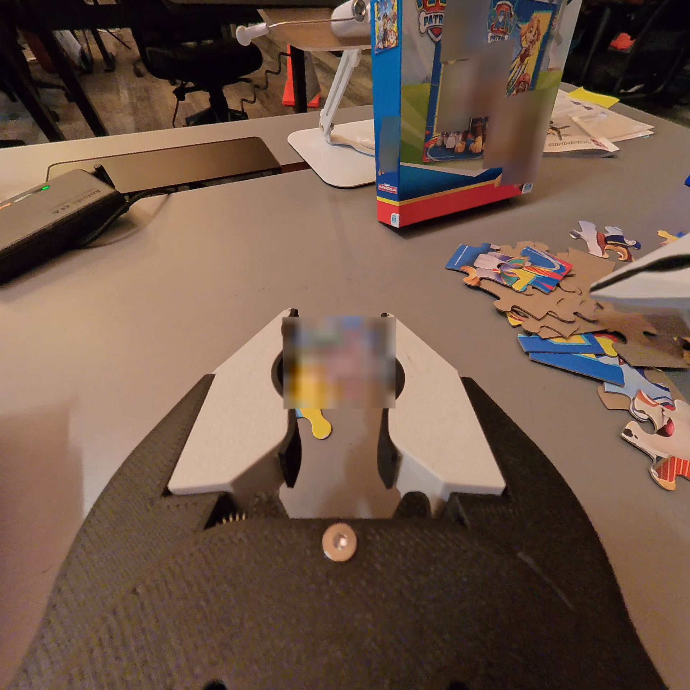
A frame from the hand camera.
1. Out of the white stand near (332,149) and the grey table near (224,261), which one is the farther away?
The white stand, I'd say.
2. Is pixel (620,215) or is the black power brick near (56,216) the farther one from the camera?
Probably pixel (620,215).
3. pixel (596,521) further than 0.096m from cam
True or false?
true
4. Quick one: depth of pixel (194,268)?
Pixel (194,268) sits about 0.255m away.
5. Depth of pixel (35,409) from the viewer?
The depth is 0.179m.
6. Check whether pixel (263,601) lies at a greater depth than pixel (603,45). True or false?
false
